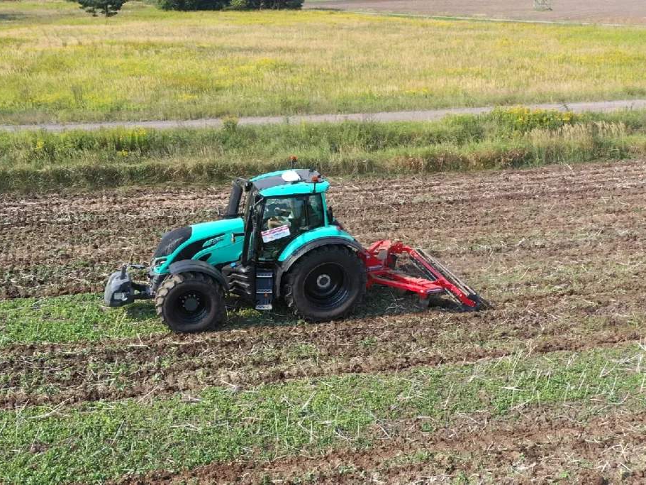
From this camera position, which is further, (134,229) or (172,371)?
(134,229)

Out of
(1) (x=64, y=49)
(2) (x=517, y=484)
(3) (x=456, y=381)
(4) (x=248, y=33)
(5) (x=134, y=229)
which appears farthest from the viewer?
(4) (x=248, y=33)

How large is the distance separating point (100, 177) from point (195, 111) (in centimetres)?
729

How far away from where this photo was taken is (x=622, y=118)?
64.1 feet

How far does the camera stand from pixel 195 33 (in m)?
49.6

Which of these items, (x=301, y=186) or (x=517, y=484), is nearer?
(x=517, y=484)

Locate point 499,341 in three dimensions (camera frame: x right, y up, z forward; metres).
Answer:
(2.08, -1.16, 8.43)

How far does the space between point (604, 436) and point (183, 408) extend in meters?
4.00

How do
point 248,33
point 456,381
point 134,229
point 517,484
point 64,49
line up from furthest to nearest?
1. point 248,33
2. point 64,49
3. point 134,229
4. point 456,381
5. point 517,484

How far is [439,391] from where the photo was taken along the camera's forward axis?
7.31 metres

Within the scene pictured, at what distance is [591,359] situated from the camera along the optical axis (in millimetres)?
7958

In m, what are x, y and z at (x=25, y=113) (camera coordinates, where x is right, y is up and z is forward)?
(-8.84, 3.84, 21.04)

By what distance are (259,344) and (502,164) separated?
33.4ft

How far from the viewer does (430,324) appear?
885 cm

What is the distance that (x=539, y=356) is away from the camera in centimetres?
806

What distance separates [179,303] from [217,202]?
5659 mm

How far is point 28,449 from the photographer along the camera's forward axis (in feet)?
20.7

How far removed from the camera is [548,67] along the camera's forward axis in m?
32.1

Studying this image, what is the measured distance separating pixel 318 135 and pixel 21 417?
11835mm

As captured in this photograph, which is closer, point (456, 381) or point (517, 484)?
point (517, 484)

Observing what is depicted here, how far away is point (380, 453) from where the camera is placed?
21.1ft

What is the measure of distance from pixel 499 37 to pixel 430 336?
42.4 metres

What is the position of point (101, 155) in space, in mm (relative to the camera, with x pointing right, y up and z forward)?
(-4836, 1885, 15432)
